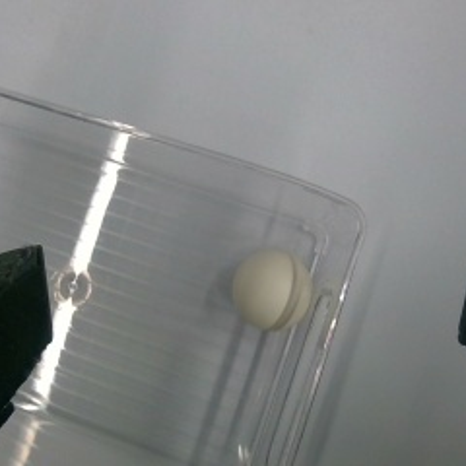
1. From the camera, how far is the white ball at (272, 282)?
0.198 metres
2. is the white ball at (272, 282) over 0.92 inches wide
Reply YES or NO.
YES
